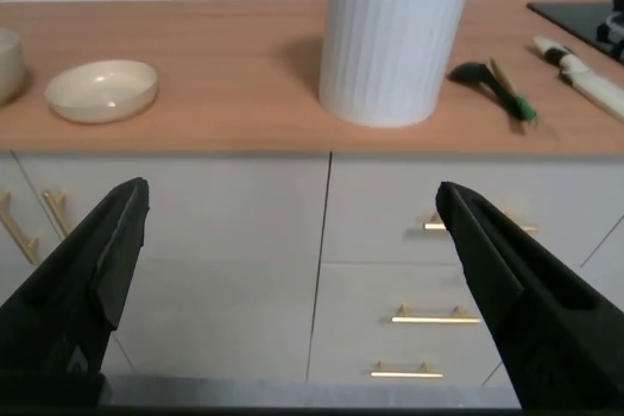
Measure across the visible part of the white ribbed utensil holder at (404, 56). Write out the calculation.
True size: about 13.3 cm
Edge pixels: (322, 49), (449, 60)
Size in pixels = sqrt((449 - 322)^2 + (60 - 49)^2) = 127 px
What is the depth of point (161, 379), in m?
0.98
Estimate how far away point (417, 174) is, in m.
0.46
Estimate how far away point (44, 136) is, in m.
0.43
